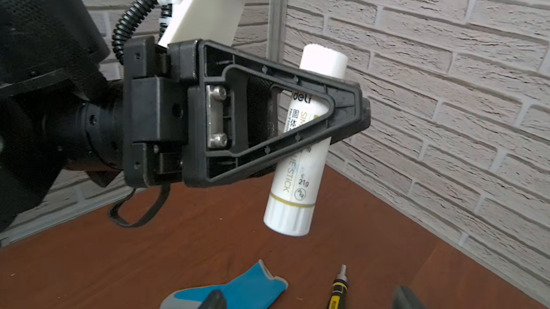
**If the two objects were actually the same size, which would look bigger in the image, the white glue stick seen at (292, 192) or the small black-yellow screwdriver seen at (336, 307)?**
the white glue stick

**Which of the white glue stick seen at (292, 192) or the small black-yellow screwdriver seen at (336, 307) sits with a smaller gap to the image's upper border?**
the white glue stick

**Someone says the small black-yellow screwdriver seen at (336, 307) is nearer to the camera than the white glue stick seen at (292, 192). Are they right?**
no

